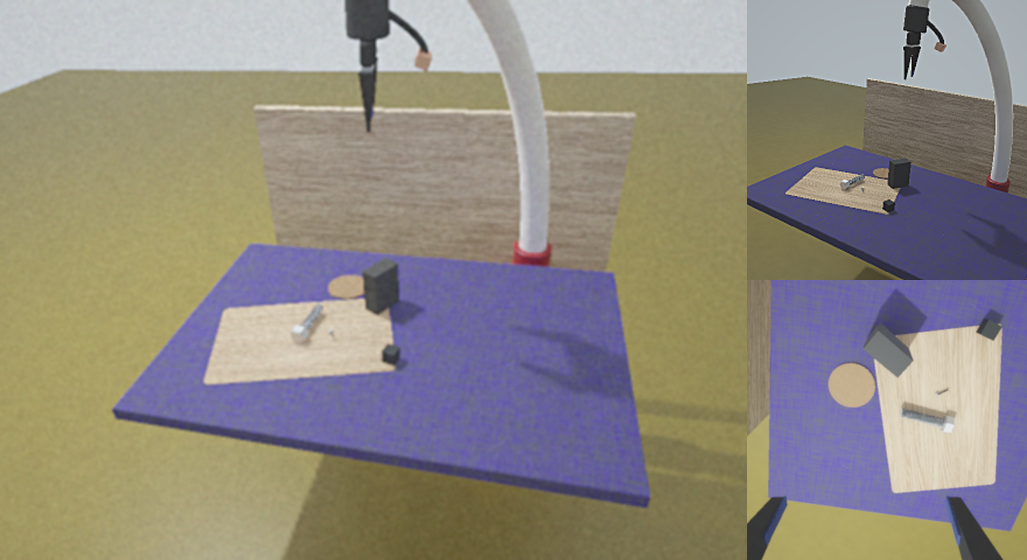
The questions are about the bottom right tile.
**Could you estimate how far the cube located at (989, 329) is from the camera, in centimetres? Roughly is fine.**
45 centimetres

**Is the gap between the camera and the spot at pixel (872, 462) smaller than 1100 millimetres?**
yes

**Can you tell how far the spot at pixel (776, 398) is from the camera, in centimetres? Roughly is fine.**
53 centimetres

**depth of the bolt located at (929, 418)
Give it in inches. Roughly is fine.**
21 inches

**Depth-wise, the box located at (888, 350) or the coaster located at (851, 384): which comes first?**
the box

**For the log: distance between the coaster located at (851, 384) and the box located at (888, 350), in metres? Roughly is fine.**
0.15 metres

